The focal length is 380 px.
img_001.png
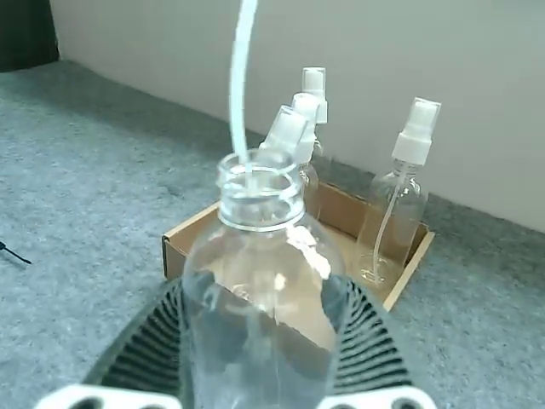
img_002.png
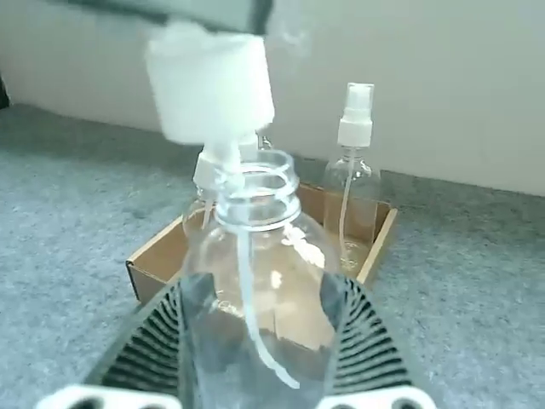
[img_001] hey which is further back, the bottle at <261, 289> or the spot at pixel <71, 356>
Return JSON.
{"estimate": "spot at pixel <71, 356>"}
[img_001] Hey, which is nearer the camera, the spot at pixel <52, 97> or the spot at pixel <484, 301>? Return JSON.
{"estimate": "spot at pixel <484, 301>"}
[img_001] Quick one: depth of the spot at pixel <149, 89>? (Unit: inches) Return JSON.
{"estimate_in": 23.4}
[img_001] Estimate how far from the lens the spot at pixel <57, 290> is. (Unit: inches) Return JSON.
{"estimate_in": 10.7}
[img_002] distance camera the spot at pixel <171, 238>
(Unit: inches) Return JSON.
{"estimate_in": 11.7}
